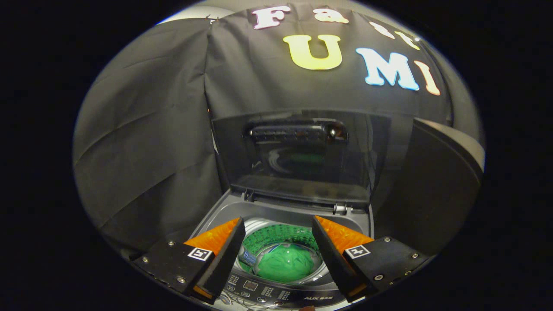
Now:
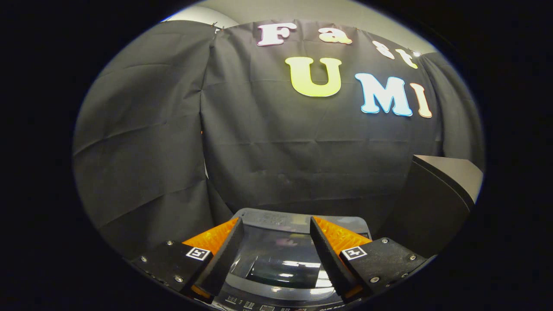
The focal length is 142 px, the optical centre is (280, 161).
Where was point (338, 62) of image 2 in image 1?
[337, 38]
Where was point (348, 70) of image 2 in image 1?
[347, 45]
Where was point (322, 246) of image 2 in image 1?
on the gripper
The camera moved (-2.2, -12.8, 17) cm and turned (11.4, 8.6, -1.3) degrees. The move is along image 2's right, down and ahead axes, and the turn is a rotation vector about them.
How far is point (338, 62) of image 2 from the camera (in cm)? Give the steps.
In image 1: (337, 38)
Lens distortion: too large to triangulate
Estimated depth ~ 47.0 cm
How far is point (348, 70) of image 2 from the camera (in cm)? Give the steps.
In image 1: (347, 45)
Lens distortion: too large to triangulate
Estimated depth ~ 48.0 cm
